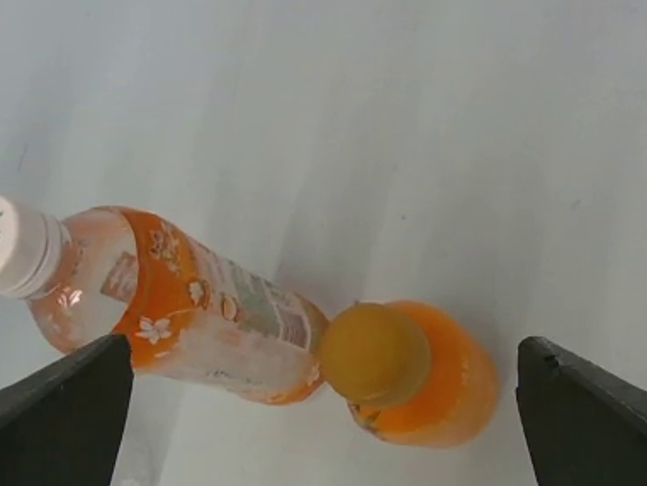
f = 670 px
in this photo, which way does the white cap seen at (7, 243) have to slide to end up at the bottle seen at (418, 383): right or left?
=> Right.
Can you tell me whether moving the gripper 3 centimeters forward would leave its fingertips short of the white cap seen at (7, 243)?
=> Yep.
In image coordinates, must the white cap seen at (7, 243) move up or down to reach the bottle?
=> Down.
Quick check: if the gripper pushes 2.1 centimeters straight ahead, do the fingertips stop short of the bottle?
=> Yep.
